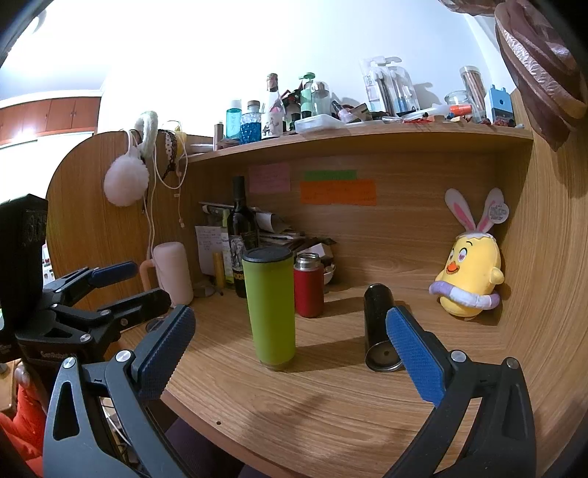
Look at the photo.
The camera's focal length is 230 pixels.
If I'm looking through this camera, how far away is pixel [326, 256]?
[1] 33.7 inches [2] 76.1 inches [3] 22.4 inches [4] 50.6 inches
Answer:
3
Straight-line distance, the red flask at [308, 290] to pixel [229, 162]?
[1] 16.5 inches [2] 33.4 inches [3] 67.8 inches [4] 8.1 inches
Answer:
1
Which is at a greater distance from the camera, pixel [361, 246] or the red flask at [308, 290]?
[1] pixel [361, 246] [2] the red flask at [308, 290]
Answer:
1
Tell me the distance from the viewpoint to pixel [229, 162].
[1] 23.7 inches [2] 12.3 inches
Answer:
1
